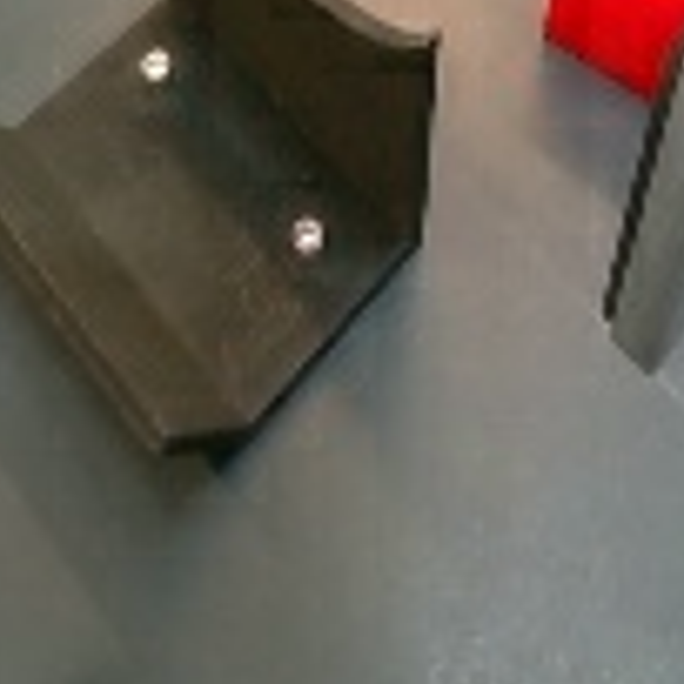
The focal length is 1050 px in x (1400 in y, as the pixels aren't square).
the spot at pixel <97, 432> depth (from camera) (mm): 319
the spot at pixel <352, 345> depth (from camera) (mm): 330
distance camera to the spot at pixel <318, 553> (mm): 304
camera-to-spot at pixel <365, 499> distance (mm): 310
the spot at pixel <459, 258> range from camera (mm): 342
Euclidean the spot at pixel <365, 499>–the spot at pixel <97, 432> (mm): 82
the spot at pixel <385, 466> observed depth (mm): 314
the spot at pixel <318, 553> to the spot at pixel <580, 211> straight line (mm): 125
